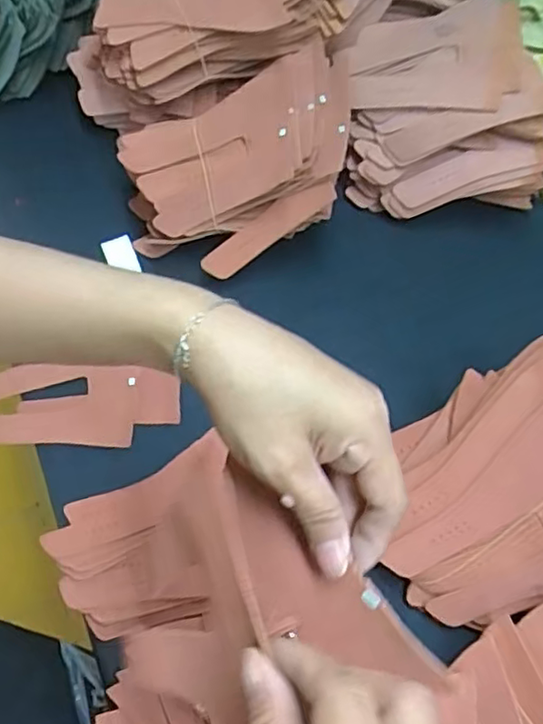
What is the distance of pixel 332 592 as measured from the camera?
0.890 ft

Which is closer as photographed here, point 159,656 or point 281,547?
point 281,547

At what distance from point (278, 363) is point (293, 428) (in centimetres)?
2.7

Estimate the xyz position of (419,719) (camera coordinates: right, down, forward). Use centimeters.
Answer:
(4.8, 11.5, 20.0)

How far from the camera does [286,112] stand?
1.992 feet

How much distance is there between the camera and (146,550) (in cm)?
52.7

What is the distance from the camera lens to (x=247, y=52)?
64.3 centimetres

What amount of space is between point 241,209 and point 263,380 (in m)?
0.40

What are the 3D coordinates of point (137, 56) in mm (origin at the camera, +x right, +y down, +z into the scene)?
(-134, -305, 631)

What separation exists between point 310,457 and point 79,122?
0.65m

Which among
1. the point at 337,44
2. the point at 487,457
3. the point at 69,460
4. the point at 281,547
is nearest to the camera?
the point at 281,547

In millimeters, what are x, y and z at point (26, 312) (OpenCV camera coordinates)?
(-109, -22, 275)

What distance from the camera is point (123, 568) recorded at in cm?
52.2

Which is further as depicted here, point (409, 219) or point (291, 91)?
point (409, 219)

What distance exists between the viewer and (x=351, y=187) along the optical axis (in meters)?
0.69

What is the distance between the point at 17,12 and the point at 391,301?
0.50 metres

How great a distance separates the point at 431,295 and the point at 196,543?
1.469 ft

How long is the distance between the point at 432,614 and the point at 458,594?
0.095 feet

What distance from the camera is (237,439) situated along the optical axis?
0.26m

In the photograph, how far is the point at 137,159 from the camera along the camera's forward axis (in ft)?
1.96

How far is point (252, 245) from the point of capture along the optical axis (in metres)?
0.63

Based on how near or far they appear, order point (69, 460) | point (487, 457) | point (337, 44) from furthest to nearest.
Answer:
point (337, 44) → point (69, 460) → point (487, 457)
